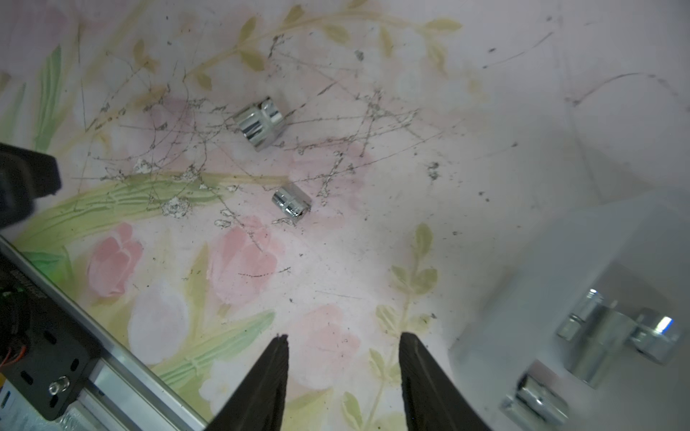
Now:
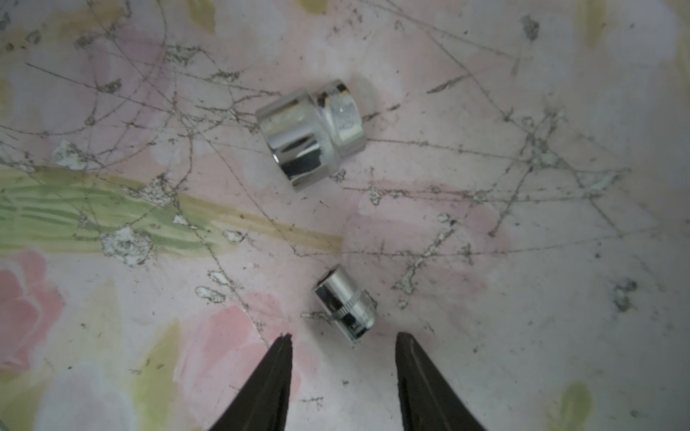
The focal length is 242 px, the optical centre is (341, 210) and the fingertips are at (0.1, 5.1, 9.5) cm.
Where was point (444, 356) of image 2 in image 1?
[350, 226]
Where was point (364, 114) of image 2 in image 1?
[289, 111]
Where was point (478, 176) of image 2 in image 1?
[349, 129]
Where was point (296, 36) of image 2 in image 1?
[251, 83]
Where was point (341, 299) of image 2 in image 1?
[284, 199]
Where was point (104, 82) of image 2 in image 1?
[158, 125]
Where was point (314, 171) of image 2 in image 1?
[265, 142]
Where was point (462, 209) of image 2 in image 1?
[344, 146]
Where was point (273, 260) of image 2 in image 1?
[253, 196]
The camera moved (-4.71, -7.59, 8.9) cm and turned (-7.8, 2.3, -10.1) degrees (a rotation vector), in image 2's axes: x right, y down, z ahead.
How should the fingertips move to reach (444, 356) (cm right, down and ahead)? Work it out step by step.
Match in image 1: (350, 226)
Lens distortion: small
With the camera's turn undone = (350, 226) rotated by (7.8, -2.3, 10.1) degrees = (340, 194)
Disparity in y = 194 - 356 = -162 px
Pixels from centre = 194 - 210 = -16 px
Depth = (focal length × move down - pixels from centre × move ahead) / disparity = (242 × (-7.59) - (-16) × 8.9) / (-162) = (-1836.78 - (-142.4)) / (-162) = -1694.38 / (-162) = 10.5 cm
Right of the camera ≈ 4.5 cm
Down from the camera ≈ 5.9 cm
From the fingertips = (right, down, depth) - fingertips = (4.5, 5.9, 10.5) - (0.1, 5.1, 9.5) = (4.4, 0.8, 1.0) cm
Between the fingers? maybe
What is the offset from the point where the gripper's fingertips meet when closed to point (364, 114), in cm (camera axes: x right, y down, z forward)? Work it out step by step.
Match in image 1: (289, 111)
Lens distortion: small
With the camera's turn undone = (289, 111) rotated by (7.8, -2.3, 10.1) degrees = (297, 60)
Disparity in x = 297 - 364 = -67 px
Pixels from centre = 297 - 341 = -44 px
Depth = (focal length × move right - pixels from centre × move ahead) / disparity = (242 × (-4.71) - (-44) × 8.9) / (-67) = (-1139.82 - (-391.6)) / (-67) = -748.22 / (-67) = 11.2 cm
Right of the camera ≈ 1.1 cm
Down from the camera ≈ -4.2 cm
From the fingertips = (right, down, depth) - fingertips = (1.1, -4.2, 11.2) - (0.1, 5.1, 9.5) = (1.0, -9.3, 1.7) cm
Between the fingers? no
